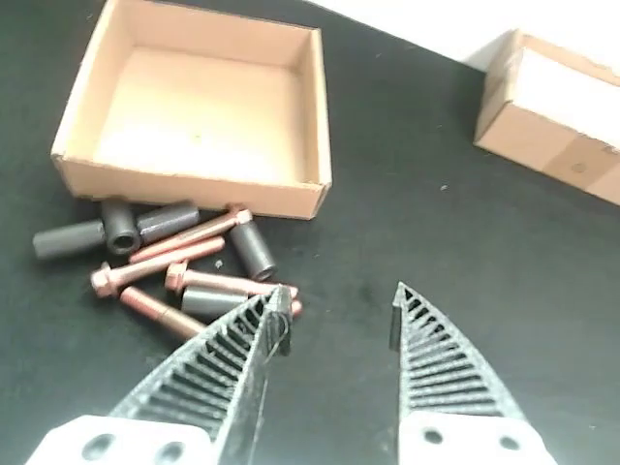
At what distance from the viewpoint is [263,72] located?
36.0cm

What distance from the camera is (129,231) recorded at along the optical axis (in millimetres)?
252

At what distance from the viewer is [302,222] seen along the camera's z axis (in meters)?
0.299

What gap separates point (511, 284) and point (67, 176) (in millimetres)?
291

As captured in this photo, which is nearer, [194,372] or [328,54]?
[194,372]

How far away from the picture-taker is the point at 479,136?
0.367m

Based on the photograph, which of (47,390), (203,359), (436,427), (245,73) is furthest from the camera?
(245,73)

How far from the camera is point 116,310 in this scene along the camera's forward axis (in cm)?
24.9

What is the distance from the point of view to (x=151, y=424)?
7.7 cm

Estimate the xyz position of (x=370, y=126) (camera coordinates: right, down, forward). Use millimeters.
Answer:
(53, -81, 359)

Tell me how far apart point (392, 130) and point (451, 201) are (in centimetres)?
7.7

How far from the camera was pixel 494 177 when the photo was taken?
13.86 inches

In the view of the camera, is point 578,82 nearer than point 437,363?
No

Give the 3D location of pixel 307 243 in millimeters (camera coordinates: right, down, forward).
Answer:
(2, 12, 291)

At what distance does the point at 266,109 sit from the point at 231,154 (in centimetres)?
5.3

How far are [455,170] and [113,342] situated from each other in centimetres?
27.0

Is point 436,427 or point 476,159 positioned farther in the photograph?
point 476,159

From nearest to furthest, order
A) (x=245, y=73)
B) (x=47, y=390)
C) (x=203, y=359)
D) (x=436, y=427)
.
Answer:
(x=436, y=427) < (x=203, y=359) < (x=47, y=390) < (x=245, y=73)

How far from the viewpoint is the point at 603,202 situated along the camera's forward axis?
0.361m

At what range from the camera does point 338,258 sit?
28.9cm

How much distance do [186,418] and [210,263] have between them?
19.3 centimetres

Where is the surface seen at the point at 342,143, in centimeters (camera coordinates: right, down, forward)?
(2.9, -6.4, 34.3)
